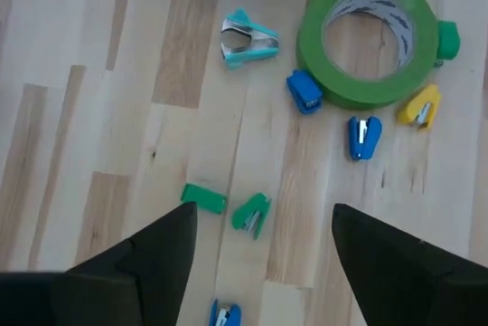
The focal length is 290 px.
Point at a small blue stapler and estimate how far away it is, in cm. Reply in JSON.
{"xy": [365, 129], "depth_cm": 25.9}
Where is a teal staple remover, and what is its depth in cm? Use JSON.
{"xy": [262, 49], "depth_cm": 27.1}
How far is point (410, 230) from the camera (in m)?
0.264
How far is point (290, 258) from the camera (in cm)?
26.5
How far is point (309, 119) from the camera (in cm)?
27.7
